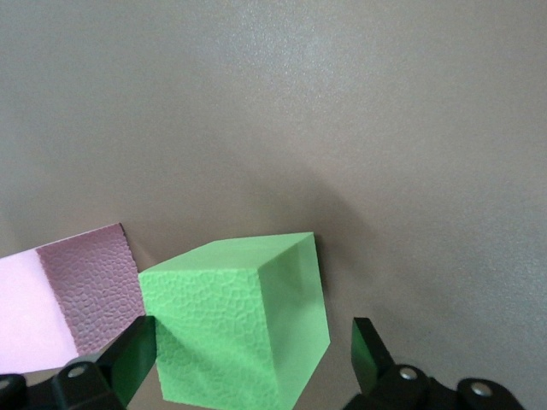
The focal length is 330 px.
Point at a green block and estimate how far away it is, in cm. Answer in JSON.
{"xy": [236, 305], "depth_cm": 12.7}
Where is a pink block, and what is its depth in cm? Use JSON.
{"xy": [71, 296], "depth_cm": 16.3}
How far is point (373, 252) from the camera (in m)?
0.171
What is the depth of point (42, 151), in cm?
21.1
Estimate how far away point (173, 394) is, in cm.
14.5
